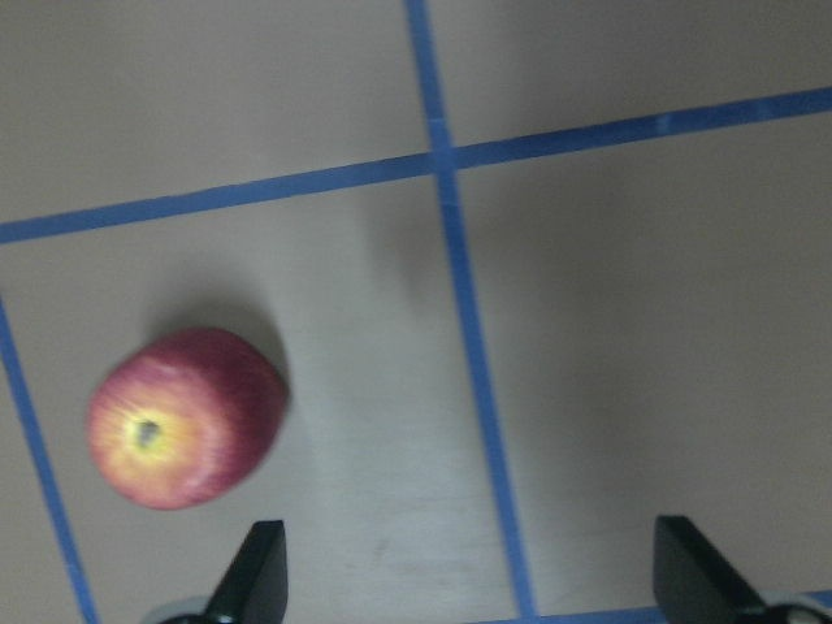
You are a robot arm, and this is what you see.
- Would the hand remain short of the lighter red apple following a 66 millimetres forward move along its axis?
- yes
- Would you say the lighter red apple is left or right of the gripper?
- left
